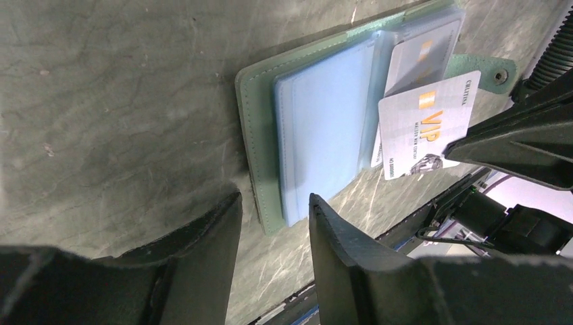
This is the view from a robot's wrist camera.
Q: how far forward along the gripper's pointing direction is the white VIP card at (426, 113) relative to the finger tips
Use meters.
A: 0.054 meters forward.
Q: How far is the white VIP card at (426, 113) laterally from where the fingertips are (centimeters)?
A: About 9.0 centimeters right, I think.
